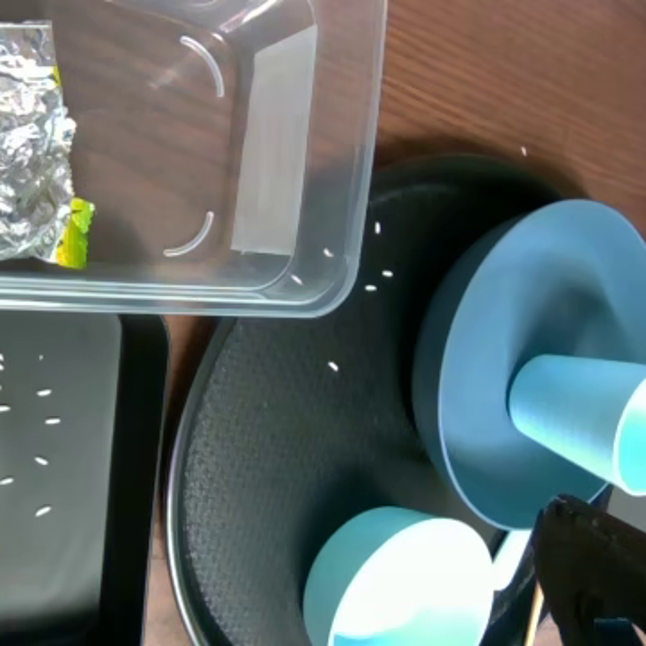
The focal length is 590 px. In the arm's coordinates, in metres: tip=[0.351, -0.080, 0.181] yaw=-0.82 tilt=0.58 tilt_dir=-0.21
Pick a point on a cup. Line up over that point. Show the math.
Cup: at (600, 410)
Spot straight below the gripper: (59, 347)
Gap right in the picture ~ 0.278 m
Gap up in the picture ~ -0.043 m
Picture right, in the arm's axes = (cos(yaw), sin(yaw)) = (cos(-0.82), sin(-0.82)) = (0.682, -0.731)
Picture up, in the arm's axes = (-sin(yaw), cos(yaw)) = (0.731, 0.682)
Move = gap right * picture right + gap up * picture up = 0.278 * (0.682, -0.731) + (-0.043) * (0.731, 0.682) = (0.158, -0.233) m
Goal = tip + move = (0.351, -0.080) + (0.158, -0.233) = (0.509, -0.313) m
Length of the move = sqrt(0.158**2 + (-0.233)**2) = 0.282 m
Lined up to begin with (within 0.02 m)? 0.282 >= 0.02, so no
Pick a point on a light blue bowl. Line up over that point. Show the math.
Light blue bowl: at (551, 288)
Spot straight below the gripper: (59, 347)
Gap right in the picture ~ 0.318 m
Gap up in the picture ~ 0.020 m
Picture right, in the arm's axes = (cos(yaw), sin(yaw)) = (cos(-0.82), sin(-0.82)) = (0.682, -0.731)
Picture up, in the arm's axes = (-sin(yaw), cos(yaw)) = (0.731, 0.682)
Move = gap right * picture right + gap up * picture up = 0.318 * (0.682, -0.731) + 0.020 * (0.731, 0.682) = (0.231, -0.219) m
Goal = tip + move = (0.351, -0.080) + (0.231, -0.219) = (0.582, -0.299) m
Length of the move = sqrt(0.231**2 + (-0.219)**2) = 0.318 m
Lined up to begin with (within 0.02 m)? 0.318 >= 0.02, so no
